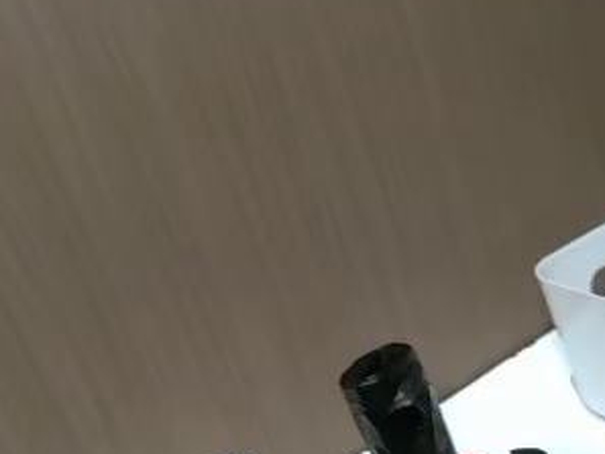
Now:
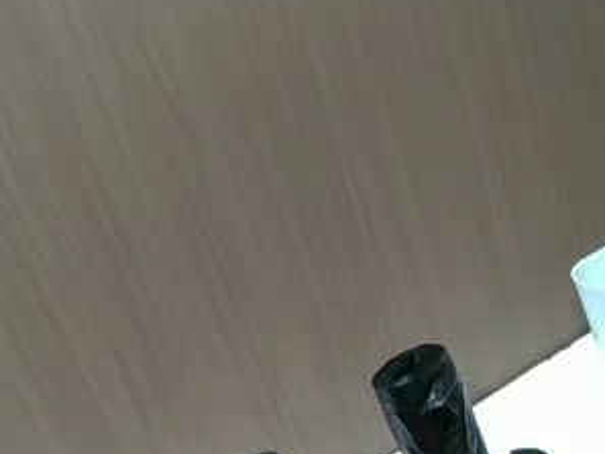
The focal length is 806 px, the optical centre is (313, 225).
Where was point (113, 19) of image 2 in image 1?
[73, 17]
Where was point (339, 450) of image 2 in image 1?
[304, 452]
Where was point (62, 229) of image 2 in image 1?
[22, 230]
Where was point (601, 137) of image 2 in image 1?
[564, 136]
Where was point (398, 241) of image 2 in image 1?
[364, 240]
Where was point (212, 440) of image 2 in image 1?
[178, 444]
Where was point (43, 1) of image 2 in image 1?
out of view
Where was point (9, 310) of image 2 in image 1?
out of view
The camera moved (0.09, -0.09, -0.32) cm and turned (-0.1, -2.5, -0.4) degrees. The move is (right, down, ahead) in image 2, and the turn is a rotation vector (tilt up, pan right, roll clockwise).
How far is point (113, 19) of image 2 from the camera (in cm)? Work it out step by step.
Match in image 1: (73, 17)
Lens distortion: small
With the camera's turn undone = (73, 17) rotated by (0.1, 2.5, 0.4) degrees = (112, 16)
Shift in y = 16 - 19 = -3 px, too small to triangulate
Estimated depth ≈ 50.0 cm
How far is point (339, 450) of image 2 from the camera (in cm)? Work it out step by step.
Match in image 1: (304, 452)
Lens distortion: small
With the camera's turn undone = (304, 452) rotated by (0.1, 2.5, 0.4) degrees = (338, 451)
Shift in x = 338 - 339 = -1 px, too small to triangulate
Estimated depth ≈ 61.0 cm
